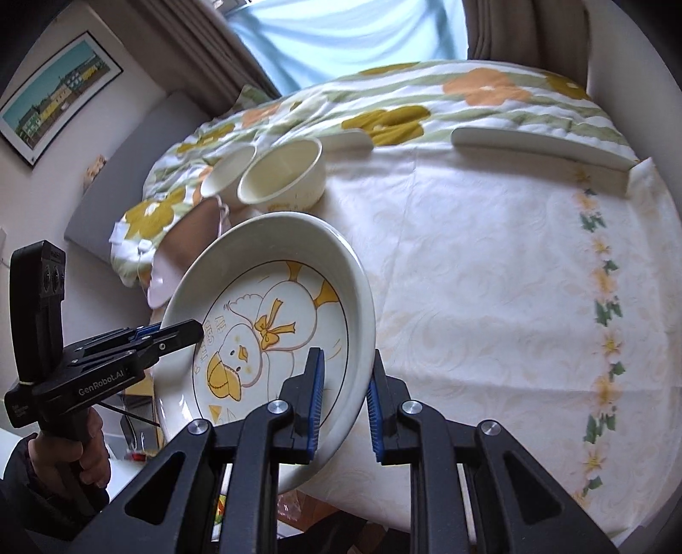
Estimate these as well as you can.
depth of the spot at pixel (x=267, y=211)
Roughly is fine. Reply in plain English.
It's about 11in away.
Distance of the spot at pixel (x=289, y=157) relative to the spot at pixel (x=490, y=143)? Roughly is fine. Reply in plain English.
Best guess: 10in.
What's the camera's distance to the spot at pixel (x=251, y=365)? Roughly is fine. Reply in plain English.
I'd say 6in.
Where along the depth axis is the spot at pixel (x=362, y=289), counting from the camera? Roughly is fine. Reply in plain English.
5in or so.
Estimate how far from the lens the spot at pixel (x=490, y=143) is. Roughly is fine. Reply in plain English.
Its depth is about 9in.
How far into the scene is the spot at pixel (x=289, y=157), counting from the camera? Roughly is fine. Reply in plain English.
12in, roughly.
